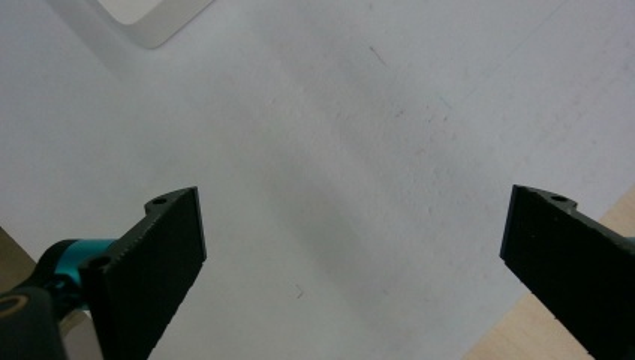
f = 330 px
The real-world distance between the bare sheet at (x=337, y=150) and pixel (x=149, y=249) is approximately 0.143 m.
Seen from the camera, the bare sheet at (x=337, y=150) lies at a depth of 0.202 m.
In this photo, of pixel (x=363, y=35) and pixel (x=149, y=249), the one closer to the camera is pixel (x=149, y=249).
